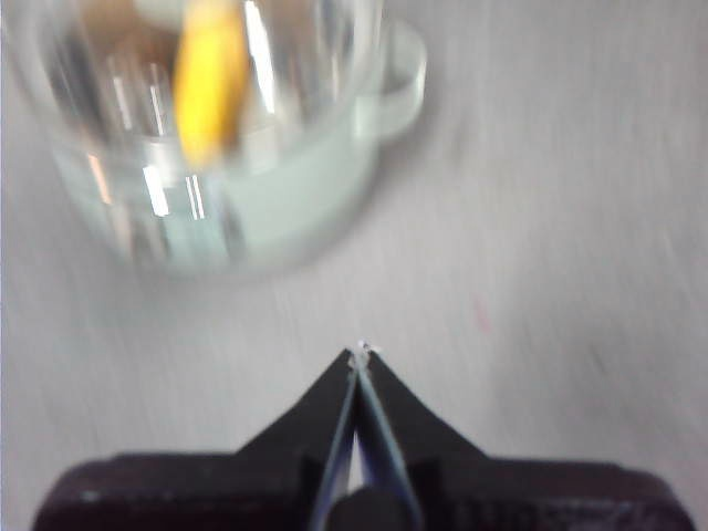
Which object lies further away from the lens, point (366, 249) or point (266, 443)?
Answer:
point (366, 249)
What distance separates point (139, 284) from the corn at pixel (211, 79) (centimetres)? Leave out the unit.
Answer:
17.0
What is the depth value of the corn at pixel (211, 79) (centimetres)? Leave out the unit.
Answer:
38.0
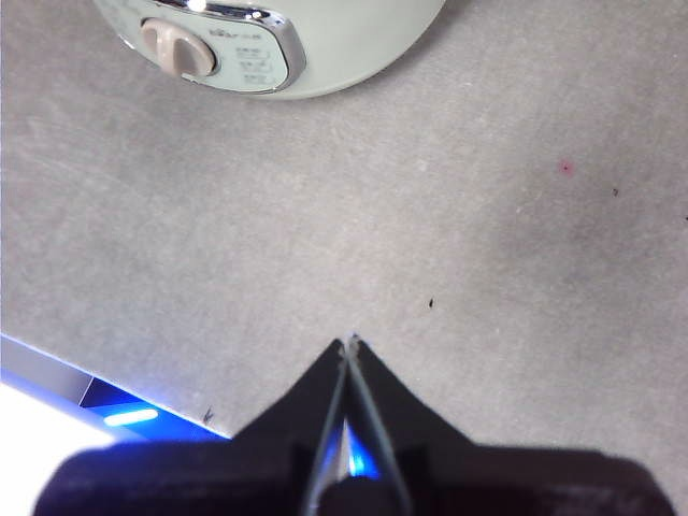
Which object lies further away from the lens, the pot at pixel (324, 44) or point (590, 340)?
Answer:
point (590, 340)
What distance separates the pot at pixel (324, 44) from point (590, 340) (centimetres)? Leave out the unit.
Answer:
25.2
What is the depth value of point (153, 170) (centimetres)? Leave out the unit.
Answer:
34.1
